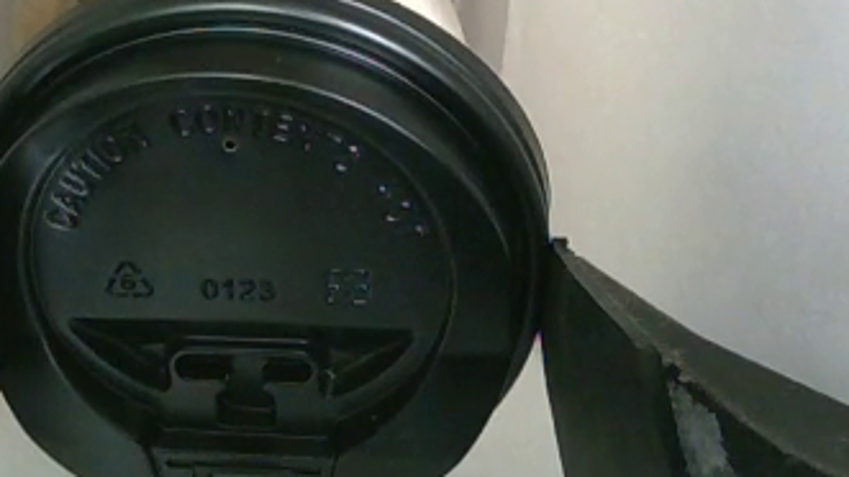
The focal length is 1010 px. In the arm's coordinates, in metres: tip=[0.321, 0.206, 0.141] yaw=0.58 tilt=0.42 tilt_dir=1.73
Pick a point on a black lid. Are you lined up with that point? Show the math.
Black lid: at (255, 198)
Going straight down, the gripper lands at: (263, 284)
Gap right in the picture ≈ -0.002 m
Gap up in the picture ≈ 0.021 m
Picture right, in the arm's axes = (cos(yaw), sin(yaw)) = (cos(0.58), sin(0.58)) = (0.836, 0.548)
Picture up, in the arm's axes = (-sin(yaw), cos(yaw)) = (-0.548, 0.836)
Move = gap right × picture right + gap up × picture up = -0.002 × (0.836, 0.548) + 0.021 × (-0.548, 0.836) = (-0.013, 0.016) m
Goal = tip + move = (0.321, 0.206) + (-0.013, 0.016) = (0.308, 0.222) m
Length of the move = √((-0.013)² + 0.016²) = 0.021 m
Lined up (within 0.02 m)? 0.021 ≥ 0.02, so no
